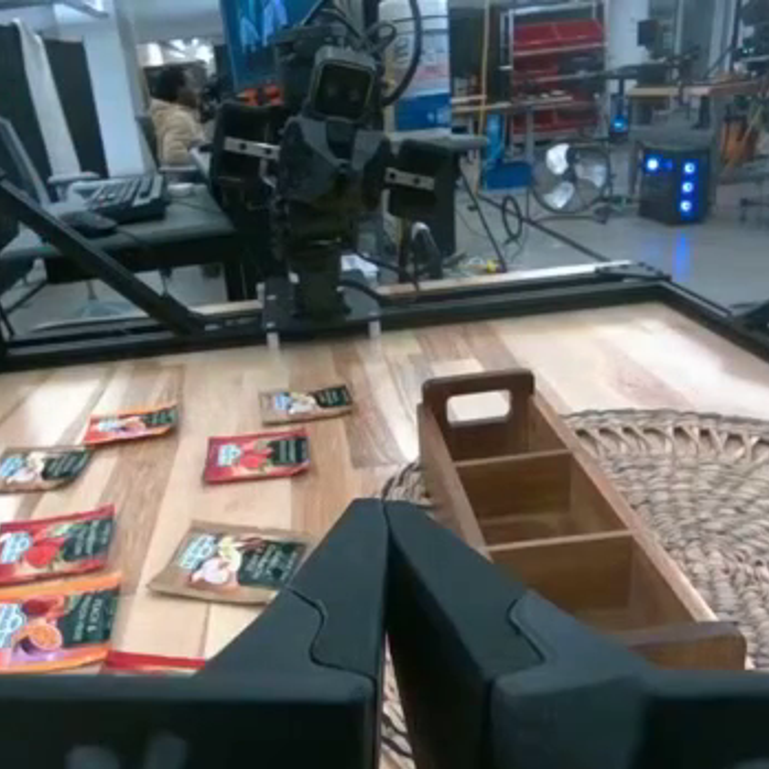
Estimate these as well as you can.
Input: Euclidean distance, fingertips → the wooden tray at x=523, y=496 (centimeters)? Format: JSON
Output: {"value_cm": 29.0}
